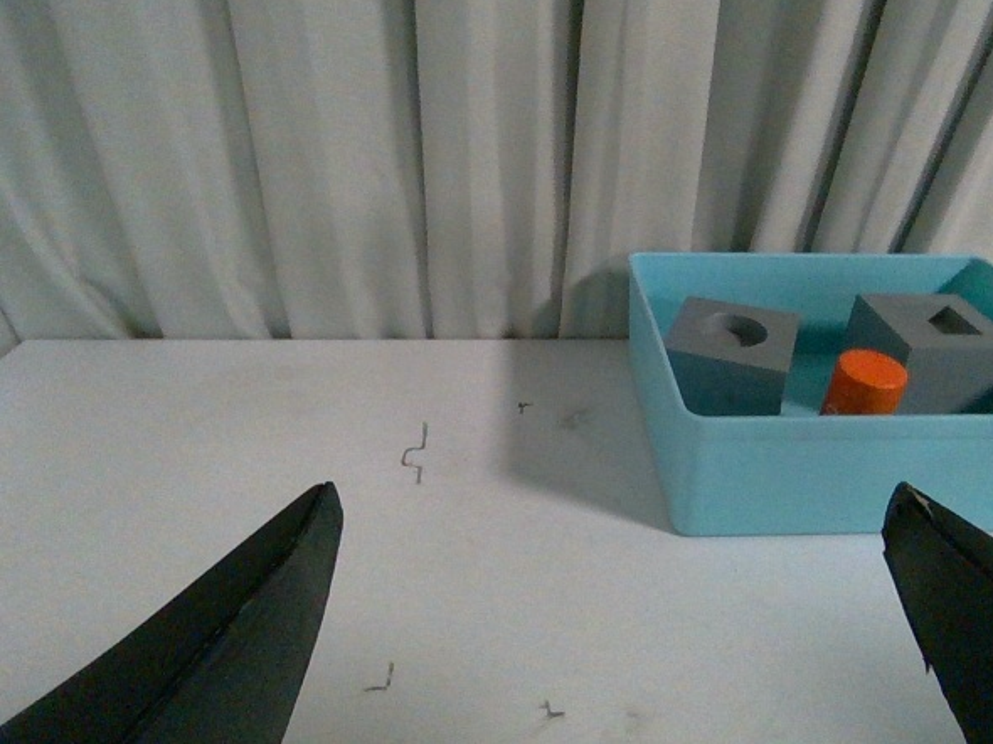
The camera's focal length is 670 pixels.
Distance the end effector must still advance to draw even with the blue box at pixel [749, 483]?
23.1cm
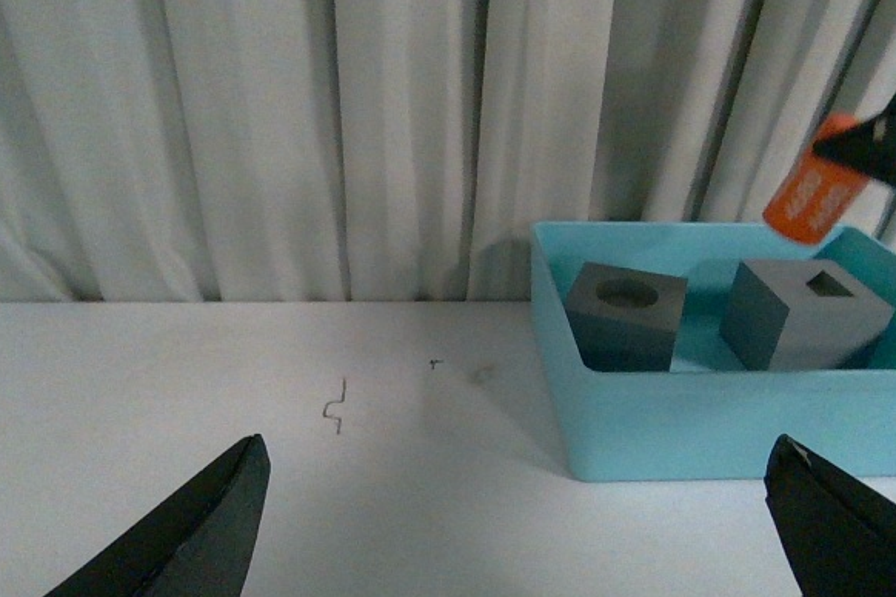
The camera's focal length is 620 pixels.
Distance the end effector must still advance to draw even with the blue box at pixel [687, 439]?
23.3cm
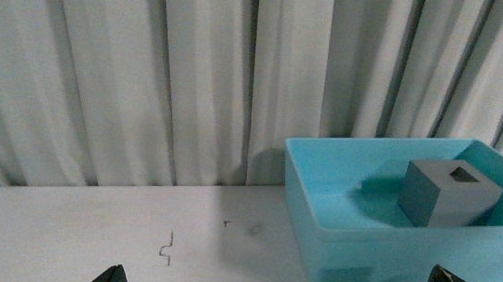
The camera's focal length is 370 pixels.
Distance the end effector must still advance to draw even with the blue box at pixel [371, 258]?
23.0cm
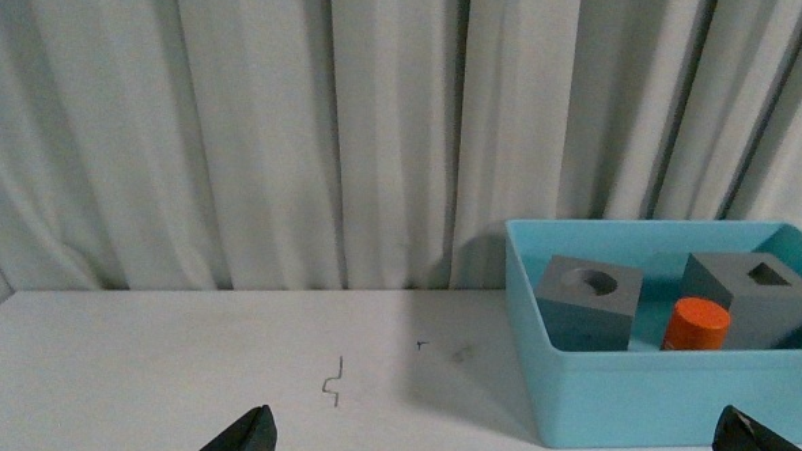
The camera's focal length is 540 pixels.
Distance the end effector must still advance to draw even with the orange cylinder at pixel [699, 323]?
30.3cm
